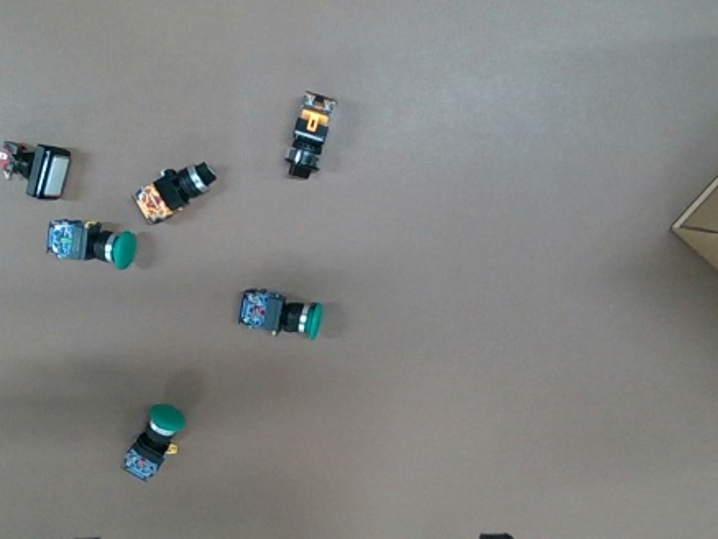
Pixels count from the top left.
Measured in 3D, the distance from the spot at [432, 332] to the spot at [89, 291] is 35.5 cm.
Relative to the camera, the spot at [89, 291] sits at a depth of 64.3 cm.
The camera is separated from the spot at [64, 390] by 65.9 cm.
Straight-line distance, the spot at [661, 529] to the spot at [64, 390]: 66.2 cm.
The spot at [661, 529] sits 68.1 cm from the camera.
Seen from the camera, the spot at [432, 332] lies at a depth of 64.9 cm.
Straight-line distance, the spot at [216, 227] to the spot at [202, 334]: 11.1 cm.
